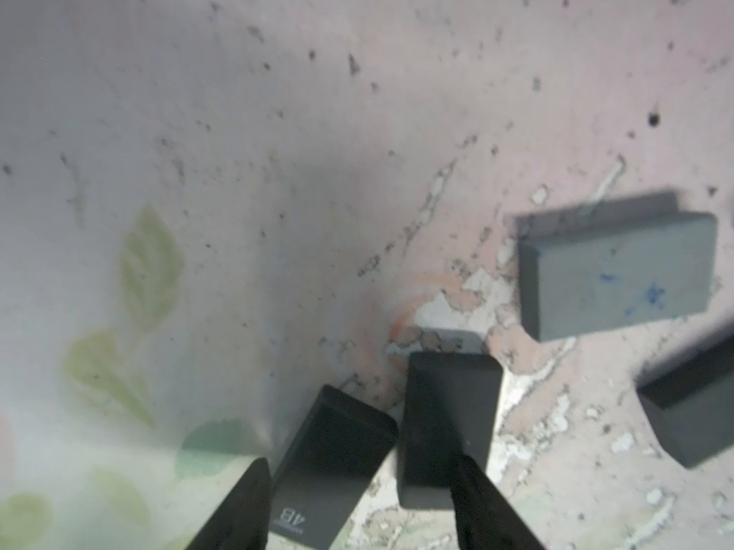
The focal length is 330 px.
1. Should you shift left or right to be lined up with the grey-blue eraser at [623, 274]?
From the hand's current position, the grey-blue eraser at [623, 274] is to the right.
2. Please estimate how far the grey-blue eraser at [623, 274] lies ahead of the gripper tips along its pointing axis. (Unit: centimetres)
To be level with the grey-blue eraser at [623, 274], the gripper must still advance 1.1 cm.
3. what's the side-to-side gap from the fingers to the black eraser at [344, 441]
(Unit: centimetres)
Laterally, the black eraser at [344, 441] lies away from the gripper tips by 0.5 cm left.
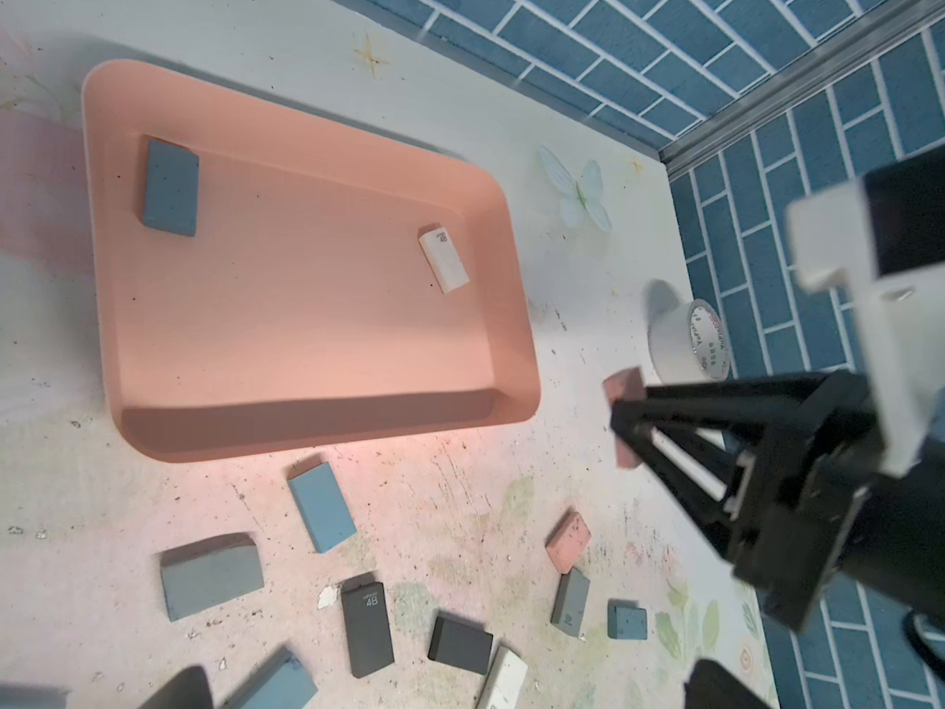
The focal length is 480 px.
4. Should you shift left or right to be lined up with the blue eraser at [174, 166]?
From the hand's current position, the blue eraser at [174, 166] is to the left.
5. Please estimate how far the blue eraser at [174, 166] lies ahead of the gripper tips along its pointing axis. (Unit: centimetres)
To be level with the blue eraser at [174, 166], the gripper must still advance 23.0 cm.
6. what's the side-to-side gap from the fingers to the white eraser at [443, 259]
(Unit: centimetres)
Laterally, the white eraser at [443, 259] lies away from the gripper tips by 0.4 cm left.
